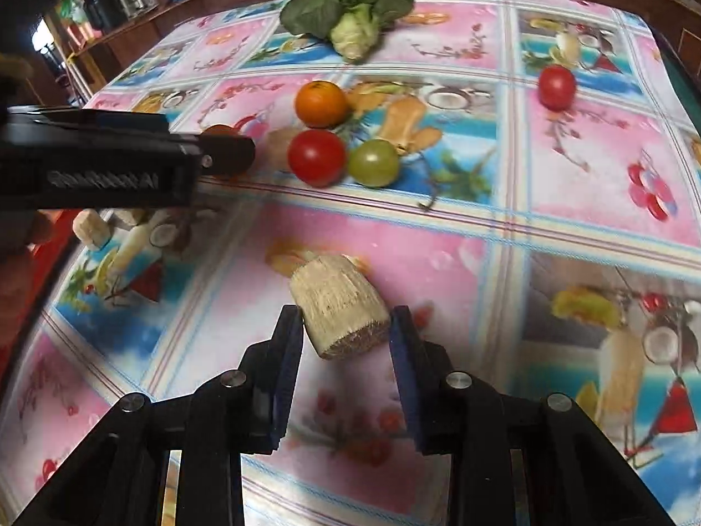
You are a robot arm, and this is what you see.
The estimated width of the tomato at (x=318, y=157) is 3.2 centimeters.
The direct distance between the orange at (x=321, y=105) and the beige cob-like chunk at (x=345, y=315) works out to 14.6 centimeters.
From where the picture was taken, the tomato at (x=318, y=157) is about 17.4 centimeters away.
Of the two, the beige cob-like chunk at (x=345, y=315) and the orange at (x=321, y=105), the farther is the orange.
